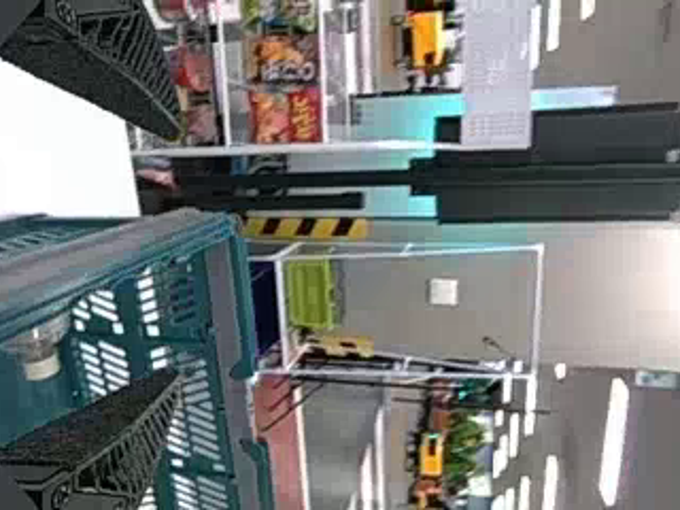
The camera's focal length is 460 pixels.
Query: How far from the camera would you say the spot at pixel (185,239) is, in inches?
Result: ~13.9 in
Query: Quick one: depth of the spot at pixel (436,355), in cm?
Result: ~230.5 cm
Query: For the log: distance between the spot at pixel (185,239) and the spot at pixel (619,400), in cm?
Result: ~474.7 cm
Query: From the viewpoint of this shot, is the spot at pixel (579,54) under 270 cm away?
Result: no
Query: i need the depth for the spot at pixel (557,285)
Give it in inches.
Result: ~81.7 in
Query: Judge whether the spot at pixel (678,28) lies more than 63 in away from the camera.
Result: yes
